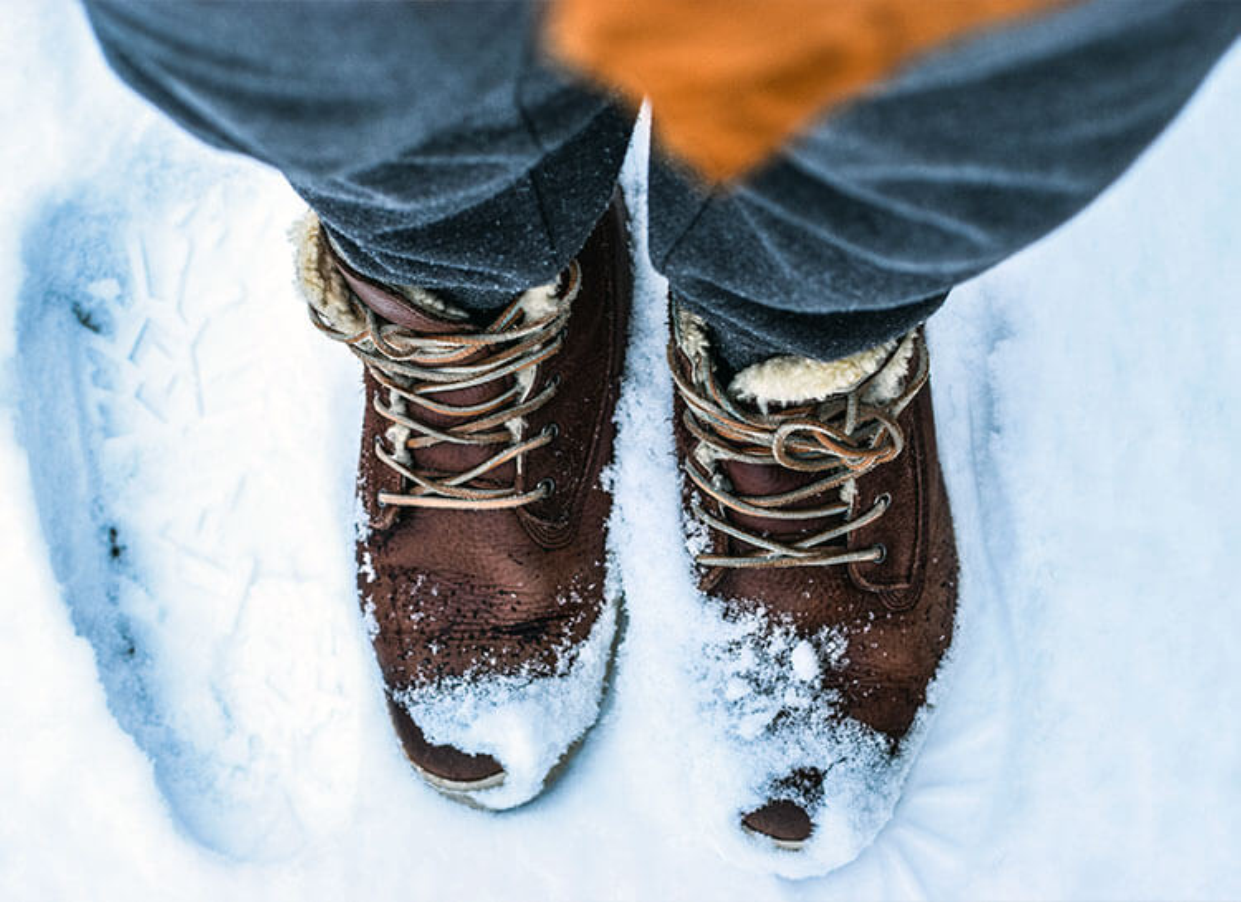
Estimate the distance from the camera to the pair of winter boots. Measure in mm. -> 610 mm
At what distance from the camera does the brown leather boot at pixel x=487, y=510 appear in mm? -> 602 mm
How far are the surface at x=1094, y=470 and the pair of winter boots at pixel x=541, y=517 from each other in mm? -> 274 mm
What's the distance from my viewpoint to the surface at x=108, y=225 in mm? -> 740 mm
